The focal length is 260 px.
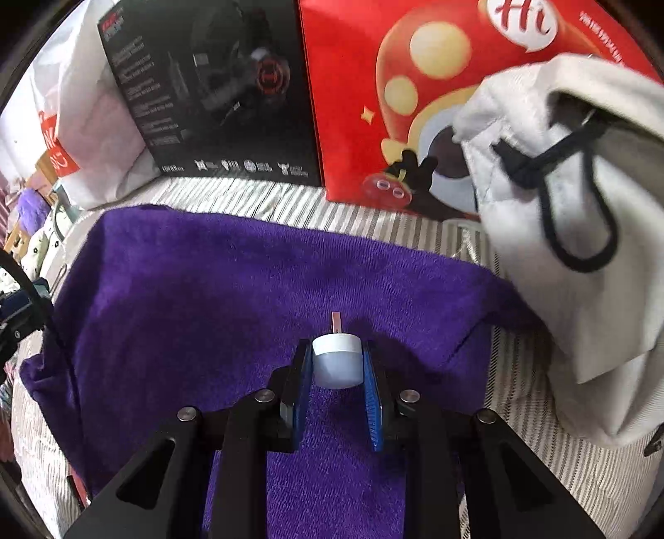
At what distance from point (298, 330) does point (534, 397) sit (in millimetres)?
152

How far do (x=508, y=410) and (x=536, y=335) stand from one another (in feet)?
0.177

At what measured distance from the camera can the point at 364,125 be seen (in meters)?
0.123

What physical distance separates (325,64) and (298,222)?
0.115 metres

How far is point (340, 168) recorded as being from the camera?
0.159 m

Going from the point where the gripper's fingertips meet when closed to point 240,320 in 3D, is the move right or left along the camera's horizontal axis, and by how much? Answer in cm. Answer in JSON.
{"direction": "left", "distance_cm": 5.9}

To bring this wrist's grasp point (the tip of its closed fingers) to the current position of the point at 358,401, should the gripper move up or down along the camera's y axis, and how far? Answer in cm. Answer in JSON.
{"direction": "down", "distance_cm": 2.3}

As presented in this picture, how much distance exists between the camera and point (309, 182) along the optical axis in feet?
0.654

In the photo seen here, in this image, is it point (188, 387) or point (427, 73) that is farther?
point (188, 387)

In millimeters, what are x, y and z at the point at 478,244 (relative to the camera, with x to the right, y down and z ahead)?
(103, -27, 165)

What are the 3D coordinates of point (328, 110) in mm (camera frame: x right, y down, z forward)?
(-5, -101, 126)

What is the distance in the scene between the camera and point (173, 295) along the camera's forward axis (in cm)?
15.4

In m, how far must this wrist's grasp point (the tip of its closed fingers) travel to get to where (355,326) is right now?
0.016

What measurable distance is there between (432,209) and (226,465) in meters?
0.169

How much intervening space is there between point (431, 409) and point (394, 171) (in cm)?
12.8

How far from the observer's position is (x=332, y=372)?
10.8 cm

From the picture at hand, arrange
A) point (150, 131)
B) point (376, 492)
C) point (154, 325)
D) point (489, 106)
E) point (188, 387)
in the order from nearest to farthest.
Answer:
point (489, 106) < point (376, 492) < point (188, 387) < point (154, 325) < point (150, 131)

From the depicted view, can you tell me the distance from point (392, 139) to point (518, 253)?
0.295 feet

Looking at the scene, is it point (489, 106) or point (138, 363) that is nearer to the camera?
point (489, 106)

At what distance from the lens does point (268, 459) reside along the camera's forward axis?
10.5 cm

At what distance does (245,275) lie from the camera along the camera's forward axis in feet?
0.500

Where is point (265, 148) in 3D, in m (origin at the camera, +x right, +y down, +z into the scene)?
(-0.057, -0.106, 0.177)

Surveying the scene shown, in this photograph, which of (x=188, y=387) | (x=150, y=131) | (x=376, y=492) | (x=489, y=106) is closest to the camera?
(x=489, y=106)

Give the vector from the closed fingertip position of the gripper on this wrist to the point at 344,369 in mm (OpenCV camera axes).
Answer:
(2, 2, -22)

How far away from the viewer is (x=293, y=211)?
193 mm

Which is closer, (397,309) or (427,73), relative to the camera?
(427,73)

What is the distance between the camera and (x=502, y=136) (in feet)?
0.199
